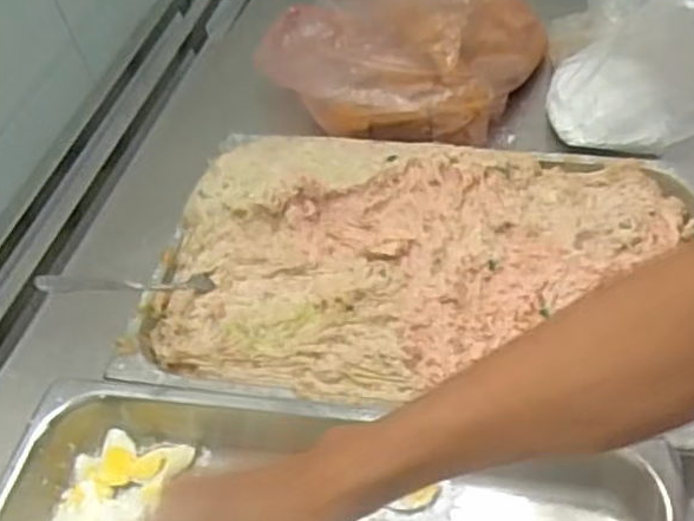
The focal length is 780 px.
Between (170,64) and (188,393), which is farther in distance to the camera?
(170,64)

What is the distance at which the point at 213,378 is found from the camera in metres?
0.69

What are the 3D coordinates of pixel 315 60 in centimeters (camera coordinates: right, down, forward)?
(-3.6, -24.3, 96.7)

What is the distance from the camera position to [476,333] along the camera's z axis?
71.1 centimetres

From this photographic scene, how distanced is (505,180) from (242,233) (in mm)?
275

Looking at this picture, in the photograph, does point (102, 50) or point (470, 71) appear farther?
point (102, 50)

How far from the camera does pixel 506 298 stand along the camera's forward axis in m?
0.73

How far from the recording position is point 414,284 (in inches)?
28.91

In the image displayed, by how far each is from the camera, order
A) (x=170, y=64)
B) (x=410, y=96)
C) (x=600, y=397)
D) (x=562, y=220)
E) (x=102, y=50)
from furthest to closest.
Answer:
1. (x=170, y=64)
2. (x=102, y=50)
3. (x=410, y=96)
4. (x=562, y=220)
5. (x=600, y=397)

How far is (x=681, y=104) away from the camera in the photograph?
31.68 inches

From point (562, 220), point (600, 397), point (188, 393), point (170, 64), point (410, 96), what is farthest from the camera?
point (170, 64)

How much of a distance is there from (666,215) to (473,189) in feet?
0.65

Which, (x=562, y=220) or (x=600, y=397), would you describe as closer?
(x=600, y=397)

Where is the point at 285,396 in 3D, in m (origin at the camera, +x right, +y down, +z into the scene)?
(-0.051, 0.115, 0.661)

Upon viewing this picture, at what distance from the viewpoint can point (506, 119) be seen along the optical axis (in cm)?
97.5

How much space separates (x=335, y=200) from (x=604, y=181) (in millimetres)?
281

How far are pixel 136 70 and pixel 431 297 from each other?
1.26 metres

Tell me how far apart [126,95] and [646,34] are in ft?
3.95

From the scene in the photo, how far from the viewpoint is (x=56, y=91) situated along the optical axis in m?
1.56

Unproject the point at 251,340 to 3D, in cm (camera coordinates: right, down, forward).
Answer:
(-8.3, 7.1, 70.0)

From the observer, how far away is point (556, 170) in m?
0.80

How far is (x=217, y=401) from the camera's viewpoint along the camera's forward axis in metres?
0.67

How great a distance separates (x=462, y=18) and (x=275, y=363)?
46.1 cm
